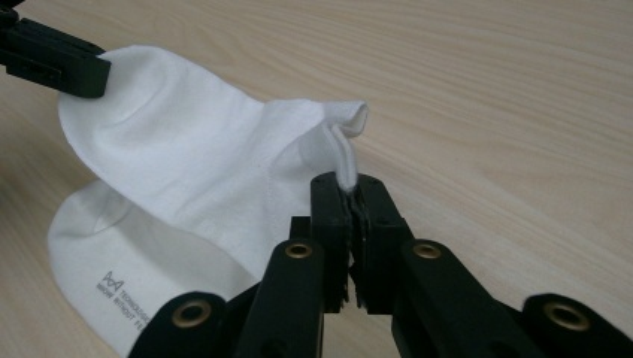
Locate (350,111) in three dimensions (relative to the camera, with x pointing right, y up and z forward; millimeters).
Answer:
(13, 25, 122)

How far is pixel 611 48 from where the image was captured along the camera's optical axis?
221 millimetres

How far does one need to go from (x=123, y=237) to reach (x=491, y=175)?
220 mm

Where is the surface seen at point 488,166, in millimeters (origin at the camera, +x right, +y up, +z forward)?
(100, 7, 188)

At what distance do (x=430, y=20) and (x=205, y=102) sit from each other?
19.3 centimetres

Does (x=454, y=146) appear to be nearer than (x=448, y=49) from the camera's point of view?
Yes

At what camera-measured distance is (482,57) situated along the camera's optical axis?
23.2 cm

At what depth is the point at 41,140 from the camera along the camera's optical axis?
0.248 metres

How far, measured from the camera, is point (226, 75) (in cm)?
25.6

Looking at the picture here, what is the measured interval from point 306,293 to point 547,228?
0.531 ft

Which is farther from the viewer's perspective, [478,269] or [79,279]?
[79,279]

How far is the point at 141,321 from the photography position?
16.7cm

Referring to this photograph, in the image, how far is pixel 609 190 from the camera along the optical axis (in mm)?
171

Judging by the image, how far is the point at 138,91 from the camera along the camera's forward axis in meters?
0.173

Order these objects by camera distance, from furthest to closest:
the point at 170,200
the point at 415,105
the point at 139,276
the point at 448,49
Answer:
the point at 448,49, the point at 415,105, the point at 139,276, the point at 170,200

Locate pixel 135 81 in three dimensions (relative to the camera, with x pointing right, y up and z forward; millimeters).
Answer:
(-96, 52, 172)

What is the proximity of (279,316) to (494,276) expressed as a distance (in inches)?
5.63

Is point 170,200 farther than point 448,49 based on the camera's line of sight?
No

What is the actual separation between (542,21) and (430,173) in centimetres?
16.4

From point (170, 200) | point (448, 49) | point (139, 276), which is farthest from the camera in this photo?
point (448, 49)

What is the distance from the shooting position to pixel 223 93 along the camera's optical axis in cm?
18.1

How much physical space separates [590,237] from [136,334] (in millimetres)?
234

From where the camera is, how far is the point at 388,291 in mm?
76
